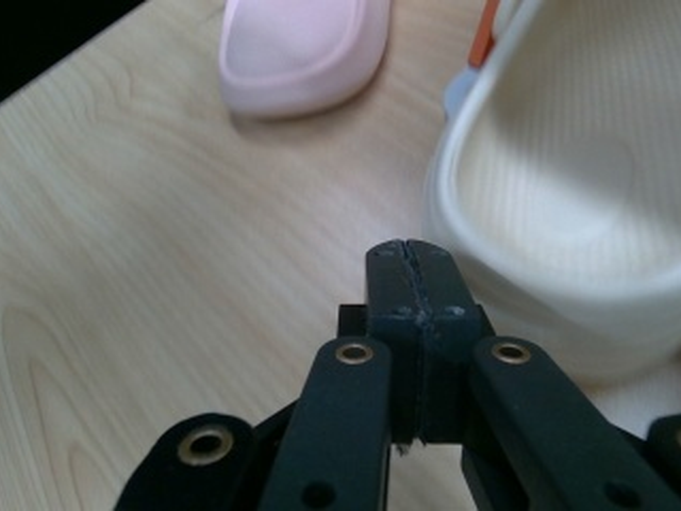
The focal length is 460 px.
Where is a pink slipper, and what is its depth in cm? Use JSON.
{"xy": [305, 43], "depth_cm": 21.7}
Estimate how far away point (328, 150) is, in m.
0.221
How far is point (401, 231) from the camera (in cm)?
18.9
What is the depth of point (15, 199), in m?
0.259
